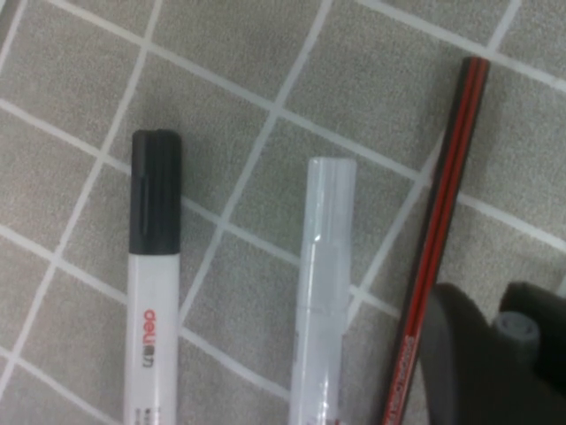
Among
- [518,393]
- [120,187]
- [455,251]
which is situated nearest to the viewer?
[518,393]

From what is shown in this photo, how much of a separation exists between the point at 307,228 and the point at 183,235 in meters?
0.044

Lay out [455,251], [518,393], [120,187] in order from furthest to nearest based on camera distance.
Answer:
1. [120,187]
2. [455,251]
3. [518,393]

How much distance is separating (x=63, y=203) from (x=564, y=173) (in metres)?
0.159

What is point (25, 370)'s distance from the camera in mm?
192

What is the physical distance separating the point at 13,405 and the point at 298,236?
122mm

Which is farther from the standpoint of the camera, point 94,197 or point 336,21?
point 94,197

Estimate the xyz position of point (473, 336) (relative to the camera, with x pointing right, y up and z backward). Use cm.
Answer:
(3.2, -1.9, -8.7)

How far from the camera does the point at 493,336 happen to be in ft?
0.287

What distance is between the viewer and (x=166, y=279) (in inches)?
6.55

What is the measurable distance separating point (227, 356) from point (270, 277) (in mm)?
30

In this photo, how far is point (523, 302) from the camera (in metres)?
0.109

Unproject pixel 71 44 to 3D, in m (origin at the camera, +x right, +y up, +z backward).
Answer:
(-0.069, 0.059, -0.183)

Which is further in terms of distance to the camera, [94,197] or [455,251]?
[94,197]

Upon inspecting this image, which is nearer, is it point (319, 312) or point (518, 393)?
point (518, 393)

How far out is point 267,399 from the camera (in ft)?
0.566

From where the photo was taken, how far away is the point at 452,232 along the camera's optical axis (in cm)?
15.8

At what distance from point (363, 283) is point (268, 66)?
74 mm

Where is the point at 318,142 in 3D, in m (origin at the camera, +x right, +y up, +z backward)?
(0.013, 0.024, -0.165)

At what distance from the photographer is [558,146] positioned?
151 millimetres

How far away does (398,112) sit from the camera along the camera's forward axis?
160 mm

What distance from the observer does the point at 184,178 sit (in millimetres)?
176

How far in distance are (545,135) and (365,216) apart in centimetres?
5.5
